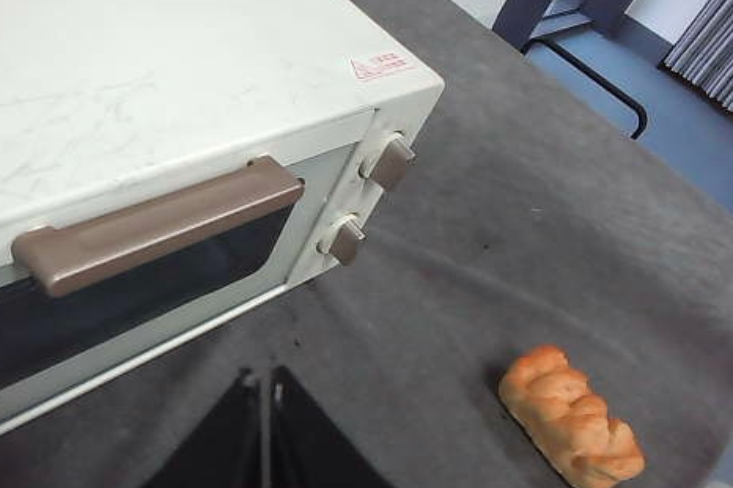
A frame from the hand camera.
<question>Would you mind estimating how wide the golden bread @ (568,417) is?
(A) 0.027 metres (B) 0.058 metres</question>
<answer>B</answer>
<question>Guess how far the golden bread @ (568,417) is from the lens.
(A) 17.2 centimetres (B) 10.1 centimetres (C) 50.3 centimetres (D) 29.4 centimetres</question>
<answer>C</answer>
